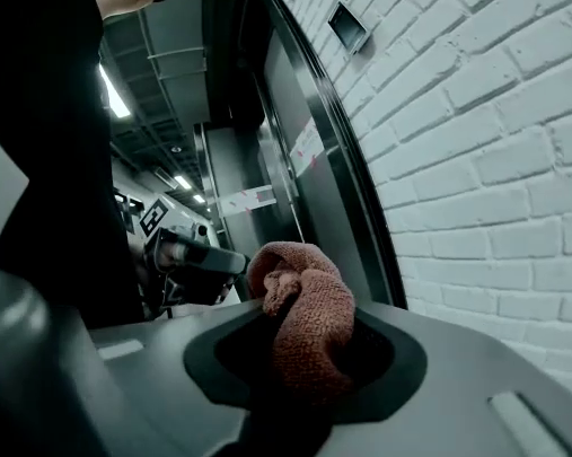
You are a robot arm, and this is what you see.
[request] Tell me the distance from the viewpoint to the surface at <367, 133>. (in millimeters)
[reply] 343 mm
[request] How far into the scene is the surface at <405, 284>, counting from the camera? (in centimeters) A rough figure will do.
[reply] 38 cm
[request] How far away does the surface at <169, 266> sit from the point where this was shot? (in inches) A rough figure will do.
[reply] 9 in
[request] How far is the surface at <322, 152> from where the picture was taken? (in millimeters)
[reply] 865 mm
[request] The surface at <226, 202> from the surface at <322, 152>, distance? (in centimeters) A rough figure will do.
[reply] 158 cm
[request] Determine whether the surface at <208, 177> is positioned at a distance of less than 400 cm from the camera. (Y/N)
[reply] Y
